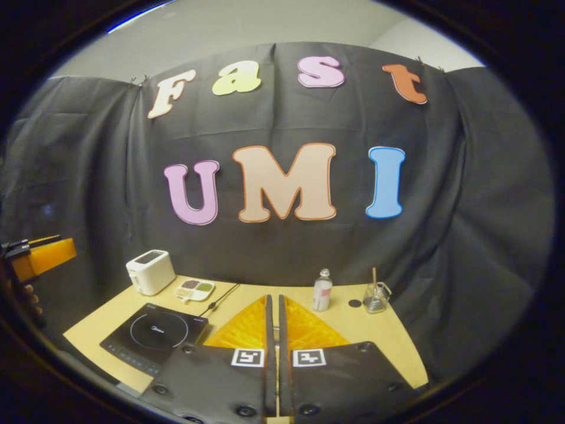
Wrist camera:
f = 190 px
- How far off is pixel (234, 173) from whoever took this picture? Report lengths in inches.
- Around 27.1 in.
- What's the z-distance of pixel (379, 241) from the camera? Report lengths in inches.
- Around 26.9 in.
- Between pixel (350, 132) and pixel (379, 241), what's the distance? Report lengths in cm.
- Around 49.1 cm.
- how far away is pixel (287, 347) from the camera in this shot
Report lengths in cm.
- Around 7.2 cm.
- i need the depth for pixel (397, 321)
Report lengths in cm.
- Around 45.8 cm.
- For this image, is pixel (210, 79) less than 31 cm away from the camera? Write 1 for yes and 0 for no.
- 0
